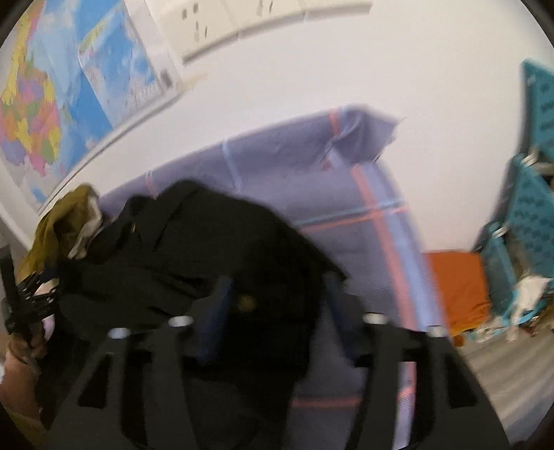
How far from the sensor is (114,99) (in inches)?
9.07

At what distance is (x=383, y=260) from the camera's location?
0.501 ft

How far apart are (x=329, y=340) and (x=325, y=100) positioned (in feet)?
0.770

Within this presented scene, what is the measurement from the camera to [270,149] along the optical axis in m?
0.251

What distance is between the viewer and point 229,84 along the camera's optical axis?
0.661ft

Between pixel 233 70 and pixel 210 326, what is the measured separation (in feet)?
0.774

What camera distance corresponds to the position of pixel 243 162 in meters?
0.265

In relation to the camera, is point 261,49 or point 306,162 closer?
point 261,49

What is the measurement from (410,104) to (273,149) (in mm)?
184

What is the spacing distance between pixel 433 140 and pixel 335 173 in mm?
162

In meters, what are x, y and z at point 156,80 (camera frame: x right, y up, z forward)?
(-0.164, 0.199, 0.217)

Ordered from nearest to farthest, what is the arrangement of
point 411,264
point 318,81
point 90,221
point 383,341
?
point 383,341
point 411,264
point 318,81
point 90,221

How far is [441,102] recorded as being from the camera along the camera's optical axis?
185mm

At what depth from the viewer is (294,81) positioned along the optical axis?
198 millimetres

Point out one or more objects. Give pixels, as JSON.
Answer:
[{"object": "teal basket", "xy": [523, 221]}]

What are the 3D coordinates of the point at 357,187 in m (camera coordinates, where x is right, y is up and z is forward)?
(0.084, 0.039, 0.213)

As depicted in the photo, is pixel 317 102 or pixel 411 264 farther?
pixel 317 102

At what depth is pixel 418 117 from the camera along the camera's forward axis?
0.210 meters
